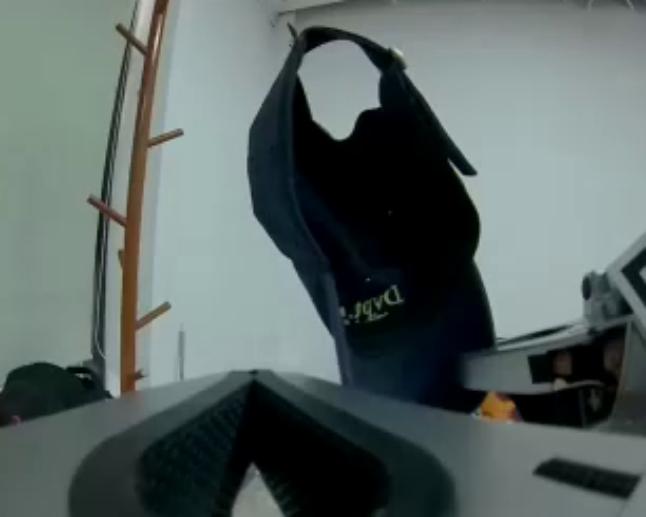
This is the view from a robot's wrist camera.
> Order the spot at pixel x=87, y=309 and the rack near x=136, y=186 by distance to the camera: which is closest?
the rack near x=136, y=186
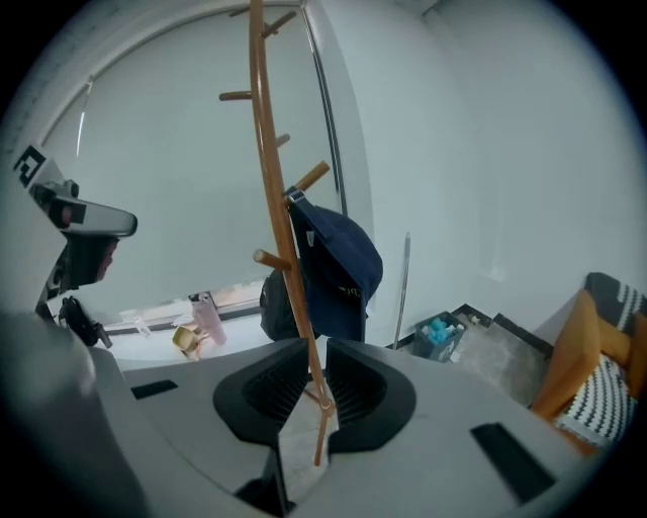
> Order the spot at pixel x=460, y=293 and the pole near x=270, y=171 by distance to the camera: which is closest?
the pole near x=270, y=171
